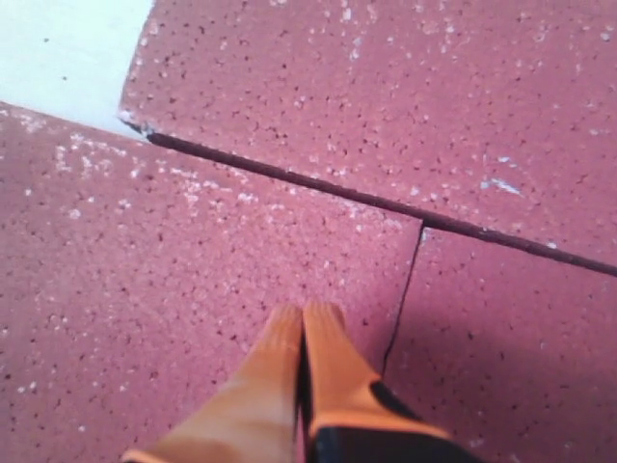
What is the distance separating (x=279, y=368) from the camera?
84 millimetres

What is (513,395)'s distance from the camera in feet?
0.503

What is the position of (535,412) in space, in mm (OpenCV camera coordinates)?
(73, 64, 152)

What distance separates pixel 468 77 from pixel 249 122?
7.7 cm

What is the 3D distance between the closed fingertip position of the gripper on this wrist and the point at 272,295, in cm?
4.1

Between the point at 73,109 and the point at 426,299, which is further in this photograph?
the point at 73,109

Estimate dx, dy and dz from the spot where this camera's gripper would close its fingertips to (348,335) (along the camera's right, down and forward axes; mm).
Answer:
(14, 9, 38)

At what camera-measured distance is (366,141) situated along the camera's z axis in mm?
164

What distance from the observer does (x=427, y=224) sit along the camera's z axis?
16.6cm

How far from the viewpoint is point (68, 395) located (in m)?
0.157

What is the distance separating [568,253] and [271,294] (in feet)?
0.335

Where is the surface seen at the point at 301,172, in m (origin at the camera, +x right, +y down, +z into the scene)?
(-0.002, -0.014, 0.163)

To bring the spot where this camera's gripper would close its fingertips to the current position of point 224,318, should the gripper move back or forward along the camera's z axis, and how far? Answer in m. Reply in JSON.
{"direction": "forward", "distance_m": 0.038}

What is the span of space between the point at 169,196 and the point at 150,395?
0.216 feet

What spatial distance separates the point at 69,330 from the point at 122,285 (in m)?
0.023

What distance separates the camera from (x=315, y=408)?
75mm

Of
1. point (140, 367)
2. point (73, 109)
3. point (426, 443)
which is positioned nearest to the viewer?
point (426, 443)

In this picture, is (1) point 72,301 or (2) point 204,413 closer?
(2) point 204,413

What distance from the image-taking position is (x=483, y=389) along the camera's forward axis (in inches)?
6.03

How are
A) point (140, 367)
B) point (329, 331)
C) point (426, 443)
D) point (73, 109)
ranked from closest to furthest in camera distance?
point (426, 443), point (329, 331), point (140, 367), point (73, 109)

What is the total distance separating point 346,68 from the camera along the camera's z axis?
167 millimetres

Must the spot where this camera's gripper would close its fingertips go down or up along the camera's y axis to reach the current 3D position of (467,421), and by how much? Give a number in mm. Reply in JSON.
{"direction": "down", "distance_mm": 34}

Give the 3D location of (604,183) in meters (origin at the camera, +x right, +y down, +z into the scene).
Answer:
(0.100, -0.009, 0.161)

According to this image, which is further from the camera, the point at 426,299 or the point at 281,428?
the point at 426,299

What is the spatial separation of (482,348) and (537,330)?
1.9cm

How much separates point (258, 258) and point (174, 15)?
0.091m

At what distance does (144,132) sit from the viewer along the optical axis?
0.553ft
